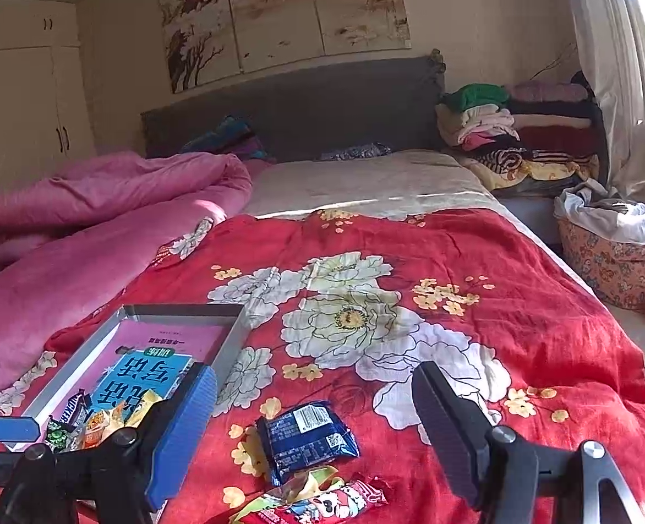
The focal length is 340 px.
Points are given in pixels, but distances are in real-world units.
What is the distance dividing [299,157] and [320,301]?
181.0cm

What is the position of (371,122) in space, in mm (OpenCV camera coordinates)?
(306, -865, 1955)

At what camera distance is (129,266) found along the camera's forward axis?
0.606 m

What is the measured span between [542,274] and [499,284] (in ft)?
0.282

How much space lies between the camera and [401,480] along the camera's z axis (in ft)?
0.685

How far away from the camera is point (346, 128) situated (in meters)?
1.995

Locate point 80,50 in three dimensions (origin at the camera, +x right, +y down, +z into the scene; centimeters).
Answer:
(-221.3, -199.9, 205.8)

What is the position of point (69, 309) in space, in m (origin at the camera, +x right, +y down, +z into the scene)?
(-0.440, 0.076, 0.462)

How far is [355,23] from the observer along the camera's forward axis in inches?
72.84

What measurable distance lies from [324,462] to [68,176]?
1.011 meters

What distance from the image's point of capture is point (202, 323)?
0.433m

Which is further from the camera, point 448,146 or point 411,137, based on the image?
point 411,137

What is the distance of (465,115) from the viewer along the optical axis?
4.861ft

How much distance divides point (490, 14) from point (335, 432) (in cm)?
260.5

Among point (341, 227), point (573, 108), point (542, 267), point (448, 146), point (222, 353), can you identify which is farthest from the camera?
point (448, 146)

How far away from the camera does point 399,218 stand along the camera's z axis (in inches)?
28.87

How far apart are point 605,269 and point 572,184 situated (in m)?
0.523

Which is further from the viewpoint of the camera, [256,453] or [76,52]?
[76,52]

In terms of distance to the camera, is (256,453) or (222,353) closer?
(256,453)

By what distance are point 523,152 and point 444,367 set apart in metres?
1.495

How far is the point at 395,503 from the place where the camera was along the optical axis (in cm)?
19.0

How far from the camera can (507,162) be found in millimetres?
1355

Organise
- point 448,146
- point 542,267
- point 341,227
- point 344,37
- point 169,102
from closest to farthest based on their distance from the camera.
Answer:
point 542,267
point 341,227
point 448,146
point 344,37
point 169,102
